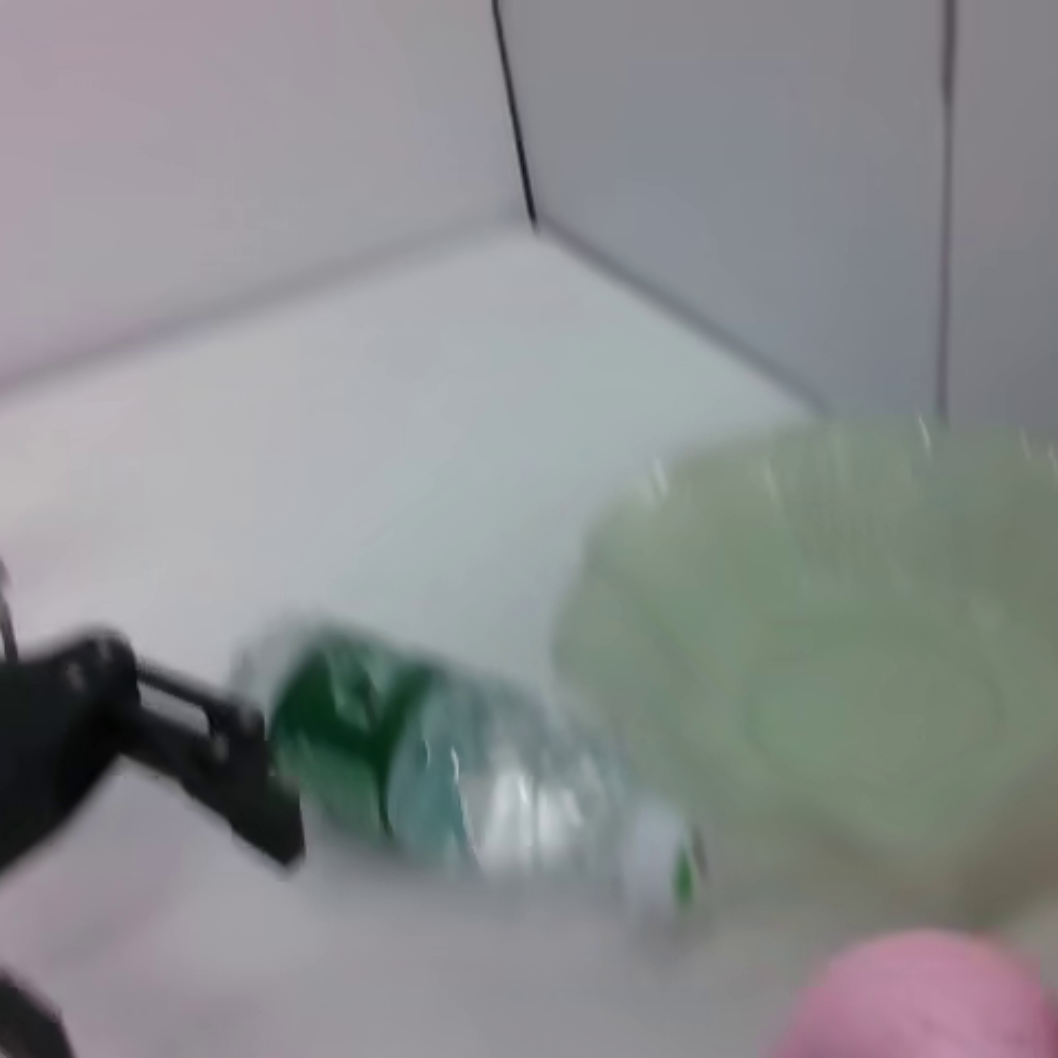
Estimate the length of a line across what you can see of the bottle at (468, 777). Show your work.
Real span ≈ 6.2 cm
Edge pixels: (436, 865), (502, 685)
Span in the image = √((502 - 436)² + (865 - 685)²) = 192 px
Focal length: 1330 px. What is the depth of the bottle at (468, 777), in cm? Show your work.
Depth = focal length × real span / span in the image = 1330 × 6.2 / 192 = 42.9 cm
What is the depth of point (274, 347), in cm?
77.1
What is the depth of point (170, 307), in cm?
79.7
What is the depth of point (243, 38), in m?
0.75
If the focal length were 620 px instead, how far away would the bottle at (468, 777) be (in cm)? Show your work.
Depth = focal length × real span / span in the image = 620 × 6.2 / 192 = 20.0 cm
